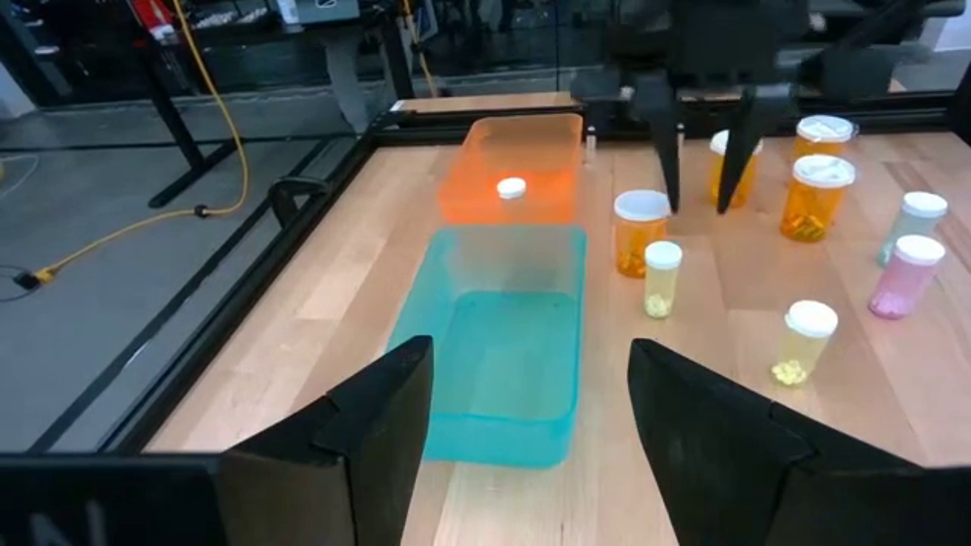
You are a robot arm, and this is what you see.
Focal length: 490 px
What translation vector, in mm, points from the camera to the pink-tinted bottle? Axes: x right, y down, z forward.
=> (295, -19, 334)
